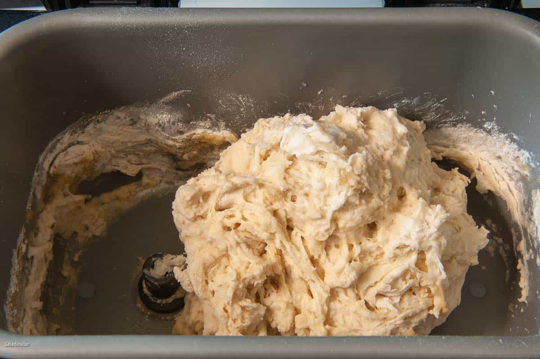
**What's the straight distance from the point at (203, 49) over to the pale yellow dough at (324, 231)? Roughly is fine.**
about 4 in

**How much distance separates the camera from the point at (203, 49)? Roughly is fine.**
about 13 in

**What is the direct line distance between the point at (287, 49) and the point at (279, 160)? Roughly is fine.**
about 2 in

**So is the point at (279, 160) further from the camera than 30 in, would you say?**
nope

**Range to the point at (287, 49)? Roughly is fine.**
about 13 in

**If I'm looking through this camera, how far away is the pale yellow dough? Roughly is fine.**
about 12 in

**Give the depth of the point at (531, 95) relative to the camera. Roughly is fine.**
about 13 in

